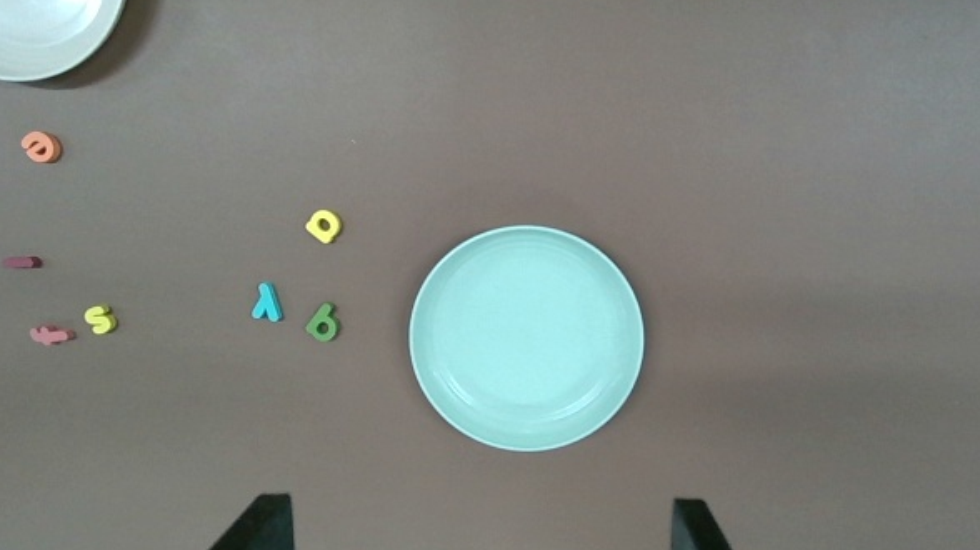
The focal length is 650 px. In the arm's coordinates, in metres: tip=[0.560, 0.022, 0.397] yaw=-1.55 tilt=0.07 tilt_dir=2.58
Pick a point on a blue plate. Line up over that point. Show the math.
Blue plate: pixel (524, 332)
Going straight down, the gripper lands at: (530, 268)
Error right in the image ≈ -0.006 m
Error up in the image ≈ -0.057 m
Image right, in the arm's axes = (cos(yaw), sin(yaw)) = (cos(-1.55), sin(-1.55)) = (0.021, -1.000)
Image up, in the arm's axes = (-sin(yaw), cos(yaw)) = (1.000, 0.021)
Move = error right * image right + error up * image up = -0.006 * (0.021, -1.000) + (-0.057) * (1.000, 0.021) = (-0.057, 0.005) m
Goal = tip + move = (0.560, 0.022) + (-0.057, 0.005) = (0.503, 0.027) m
Length of the move = sqrt((-0.057)^2 + 0.005^2) = 0.057 m
Lined up to begin with (within 0.02 m)? 0.057 >= 0.02, so no
